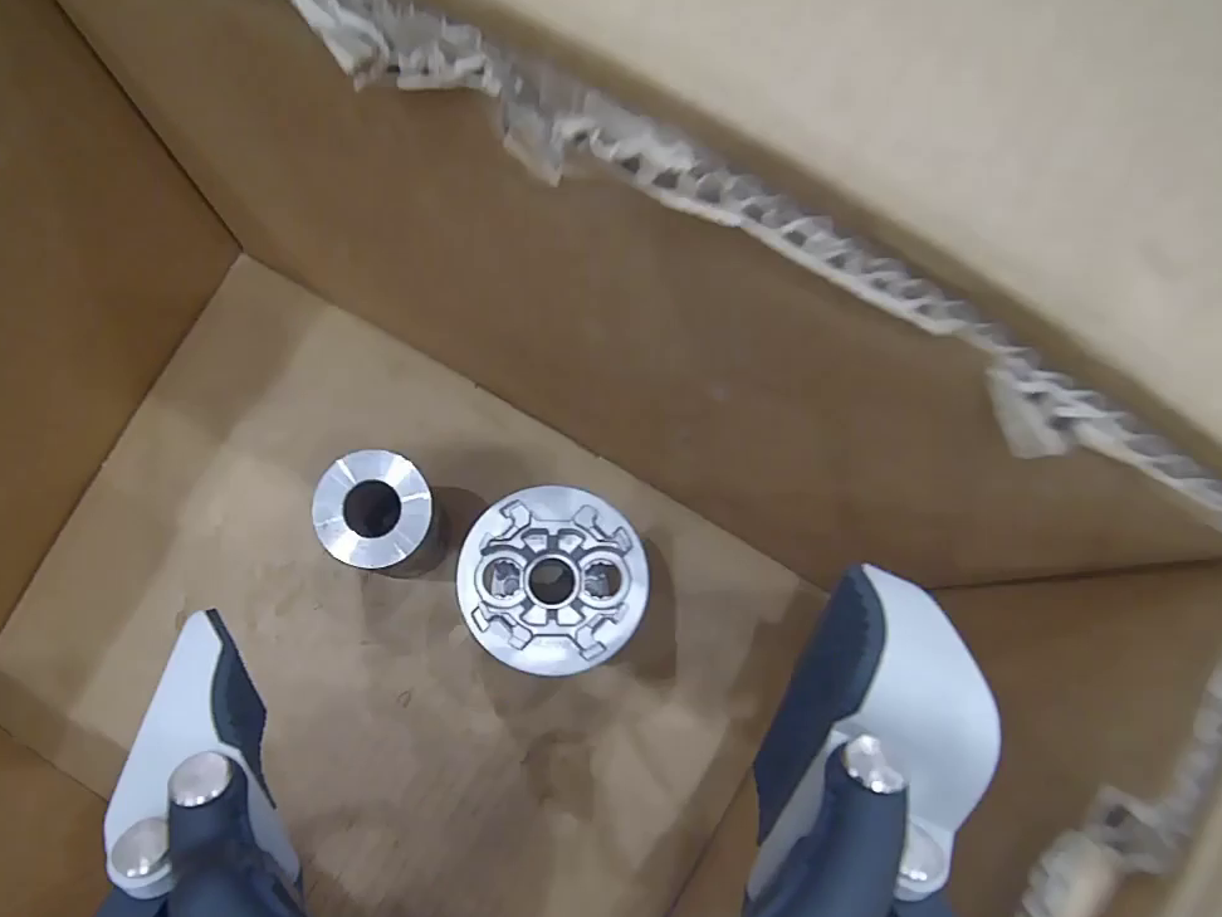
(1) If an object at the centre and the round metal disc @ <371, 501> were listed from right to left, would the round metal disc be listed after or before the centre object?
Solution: after
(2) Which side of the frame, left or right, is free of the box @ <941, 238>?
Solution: left
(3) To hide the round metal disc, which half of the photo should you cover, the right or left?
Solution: left
